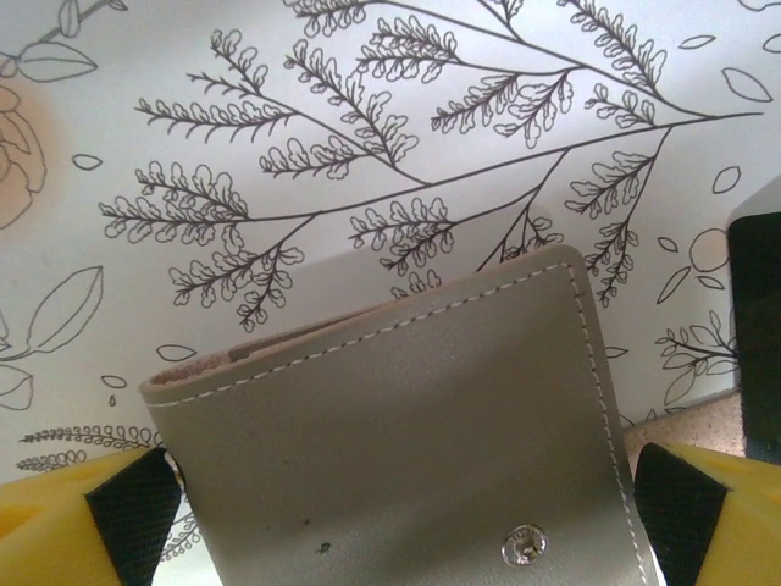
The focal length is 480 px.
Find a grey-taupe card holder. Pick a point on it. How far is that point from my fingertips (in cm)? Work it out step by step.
Where the fingertips would meet: pixel (403, 467), depth ≈ 9.4 cm
Grey-taupe card holder: pixel (427, 438), depth ≈ 8.2 cm
Forward = object depth - fingertip depth = 8.2 - 9.4 = -1.2 cm
Right of the fingertips ≈ 0.4 cm
Down from the fingertips ≈ -0.9 cm
Straight-line distance = √(forward² + right² + down²) = √((-1.2)² + 0.4² + (-0.9)²) = 1.6 cm
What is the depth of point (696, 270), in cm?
9.5
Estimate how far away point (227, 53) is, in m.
0.080
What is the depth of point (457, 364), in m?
0.081
